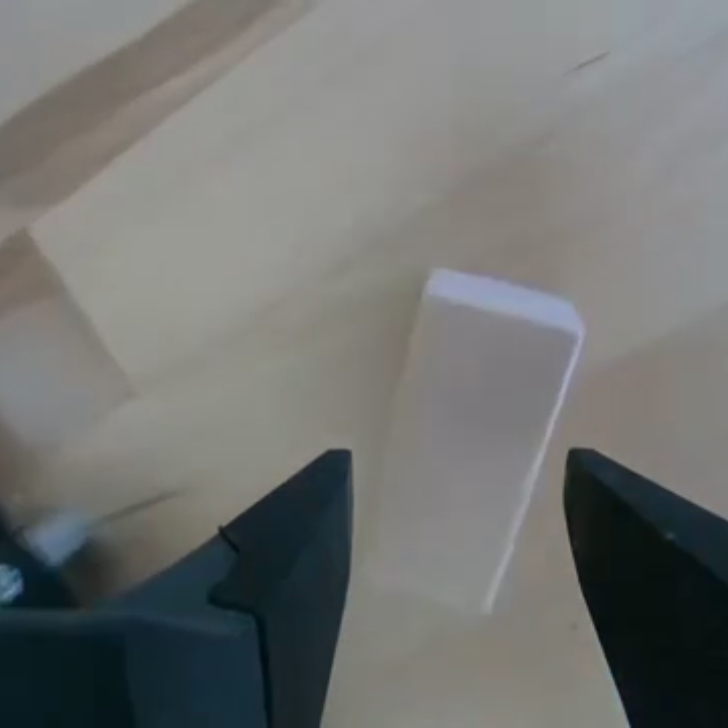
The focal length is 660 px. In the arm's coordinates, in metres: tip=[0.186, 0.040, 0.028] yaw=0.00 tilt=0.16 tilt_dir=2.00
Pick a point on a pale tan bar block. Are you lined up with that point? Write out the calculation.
Pale tan bar block: at (476, 429)
Going straight down, the gripper lands at: (447, 424)
Error right in the picture ≈ 0.006 m
Error up in the picture ≈ -0.001 m
Picture right, in the arm's axes = (cos(yaw), sin(yaw)) = (cos(0.00), sin(0.00)) = (1.000, 0.000)
Picture up, in the arm's axes = (-sin(yaw), cos(yaw)) = (0.000, 1.000)
Move = error right * picture right + error up * picture up = 0.006 * (1.000, 0.000) + (-0.001) * (0.000, 1.000) = (0.006, -0.001) m
New position = tip + move = (0.186, 0.040) + (0.006, -0.001) = (0.192, 0.039) m
Length of the move = sqrt(0.006^2 + (-0.001)^2) = 0.006 m
Lined up (within 0.02 m)? 0.006 < 0.02, so yes
